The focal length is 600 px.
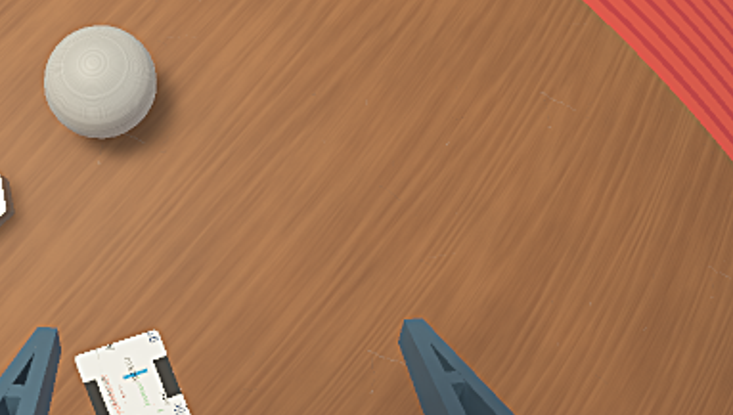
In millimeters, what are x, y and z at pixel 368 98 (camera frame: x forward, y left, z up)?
(397, -2, 72)

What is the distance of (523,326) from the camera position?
0.413 meters

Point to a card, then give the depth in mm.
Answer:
[140,406], 331 mm

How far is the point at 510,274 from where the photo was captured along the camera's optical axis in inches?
16.30

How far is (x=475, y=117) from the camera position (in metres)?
0.420

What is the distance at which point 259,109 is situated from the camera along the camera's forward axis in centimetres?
37.4

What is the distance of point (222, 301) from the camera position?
1.161ft

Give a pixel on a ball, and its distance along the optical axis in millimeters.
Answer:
(100, 81), 284 millimeters

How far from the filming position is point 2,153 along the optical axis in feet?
1.052

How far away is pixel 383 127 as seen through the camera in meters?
0.398

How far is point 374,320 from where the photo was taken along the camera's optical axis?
15.01 inches
